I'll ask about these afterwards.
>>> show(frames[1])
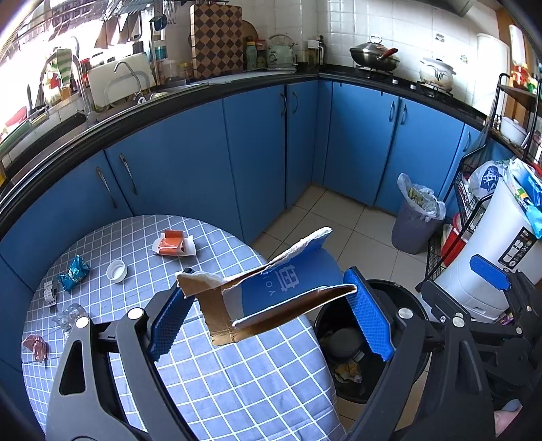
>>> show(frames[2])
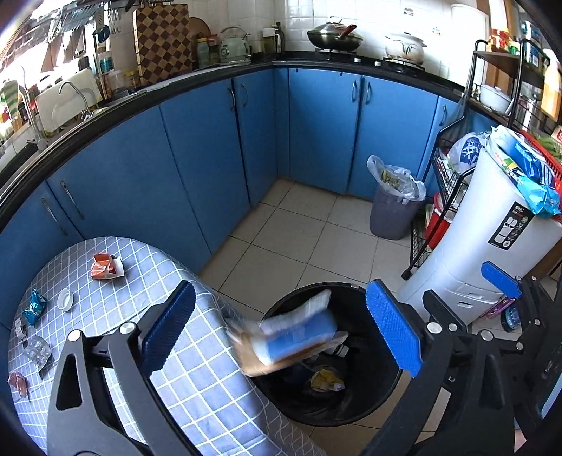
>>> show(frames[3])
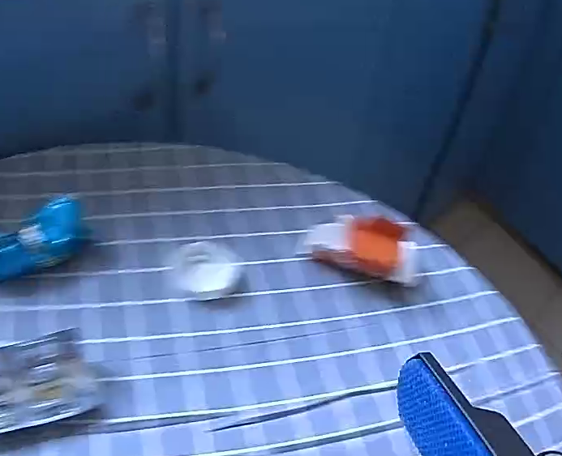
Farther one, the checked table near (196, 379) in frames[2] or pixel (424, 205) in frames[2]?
Pixel (424, 205) in frames[2].

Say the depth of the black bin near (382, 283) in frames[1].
Roughly 31.7 centimeters.

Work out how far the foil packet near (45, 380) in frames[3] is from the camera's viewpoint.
Roughly 23.7 centimeters.

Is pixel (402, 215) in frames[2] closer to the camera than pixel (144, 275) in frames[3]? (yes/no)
No.

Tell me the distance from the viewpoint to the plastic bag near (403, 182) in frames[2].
Roughly 86.7 centimeters.

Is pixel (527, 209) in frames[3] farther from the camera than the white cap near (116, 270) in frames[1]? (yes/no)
Yes.

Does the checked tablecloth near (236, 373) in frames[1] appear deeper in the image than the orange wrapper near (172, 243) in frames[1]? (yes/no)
No.

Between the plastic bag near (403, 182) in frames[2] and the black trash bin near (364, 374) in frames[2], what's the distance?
Roughly 82.4 centimeters.

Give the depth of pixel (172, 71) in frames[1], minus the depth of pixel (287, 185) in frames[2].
-65.3 centimeters.

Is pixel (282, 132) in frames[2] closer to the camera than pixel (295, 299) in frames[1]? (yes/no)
No.

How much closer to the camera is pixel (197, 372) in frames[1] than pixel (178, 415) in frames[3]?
6.9 centimeters.

